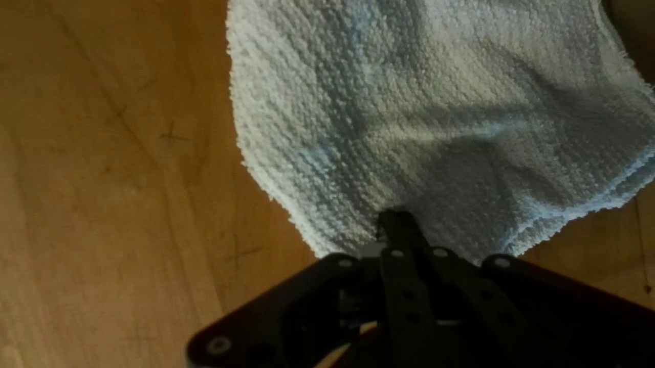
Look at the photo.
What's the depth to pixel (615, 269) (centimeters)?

Close to 21.3 centimeters.

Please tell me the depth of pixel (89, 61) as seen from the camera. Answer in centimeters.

The depth is 14.6 centimeters.

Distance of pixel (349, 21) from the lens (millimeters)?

151 millimeters from the camera.

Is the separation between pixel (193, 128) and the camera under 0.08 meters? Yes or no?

no

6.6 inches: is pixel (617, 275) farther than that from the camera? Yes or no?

yes

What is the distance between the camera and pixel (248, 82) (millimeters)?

149 millimeters or so.

